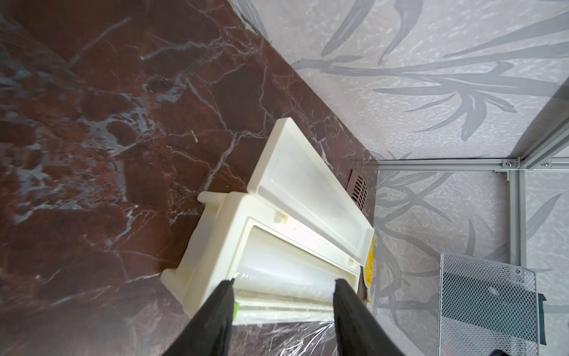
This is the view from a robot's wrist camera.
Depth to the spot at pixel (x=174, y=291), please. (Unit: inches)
Approx. 6.5 inches.
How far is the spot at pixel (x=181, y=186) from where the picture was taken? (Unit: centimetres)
Approx. 19.6 centimetres.
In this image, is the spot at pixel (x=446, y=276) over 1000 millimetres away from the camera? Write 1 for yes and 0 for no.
0
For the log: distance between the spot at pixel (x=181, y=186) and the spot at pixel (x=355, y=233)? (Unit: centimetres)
Approx. 28.9 centimetres.
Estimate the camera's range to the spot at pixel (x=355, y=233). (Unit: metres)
Approx. 0.353 metres.
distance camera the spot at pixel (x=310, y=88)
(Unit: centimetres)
Approx. 37.1 centimetres.
